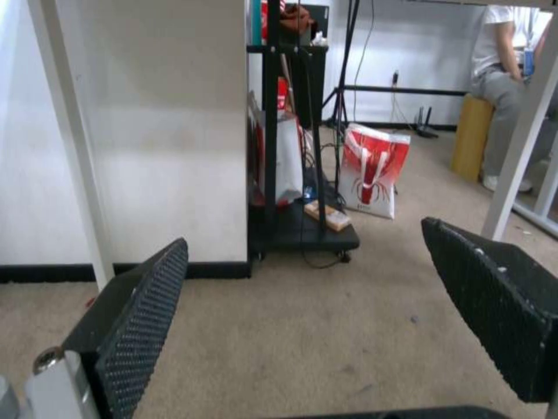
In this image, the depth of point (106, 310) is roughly 7.5 cm.
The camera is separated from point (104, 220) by 85.8 cm.
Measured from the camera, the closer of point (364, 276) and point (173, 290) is point (173, 290).
